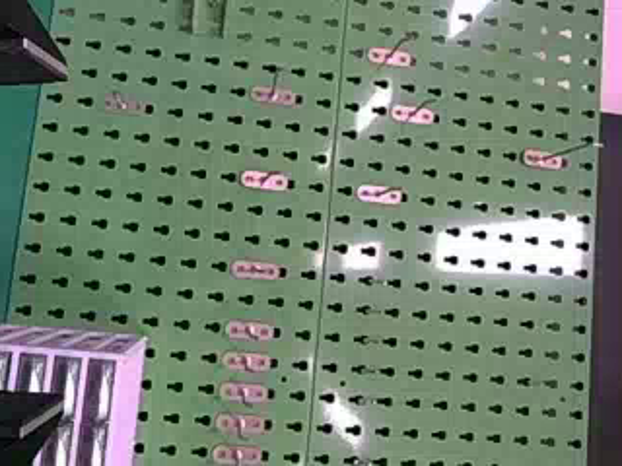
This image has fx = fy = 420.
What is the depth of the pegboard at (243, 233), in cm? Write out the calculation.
Physical span ≈ 98.7 cm
Endpoints: (22, 233), (591, 233)
Span in the image = 591 − 22 = 569 px
Distance = focal length × physical span / span in the image = 420 × 98.7 / 569 = 72.9 cm
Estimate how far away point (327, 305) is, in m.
0.71
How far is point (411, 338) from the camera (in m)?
0.71
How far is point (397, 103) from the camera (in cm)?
74.2
